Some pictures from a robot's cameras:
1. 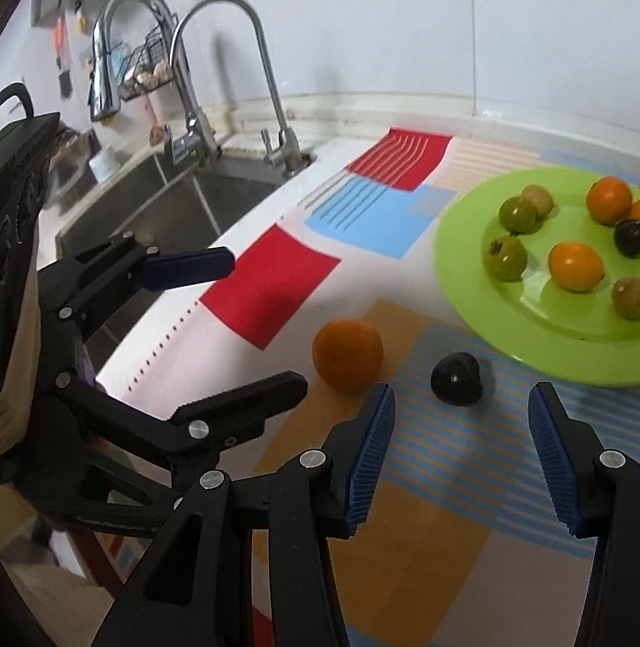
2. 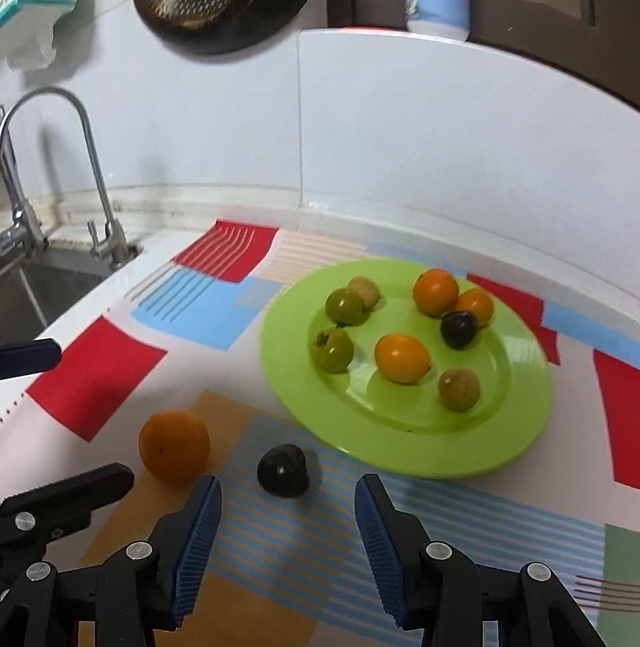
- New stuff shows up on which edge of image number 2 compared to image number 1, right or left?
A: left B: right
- B
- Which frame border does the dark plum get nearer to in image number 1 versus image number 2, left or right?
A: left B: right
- B
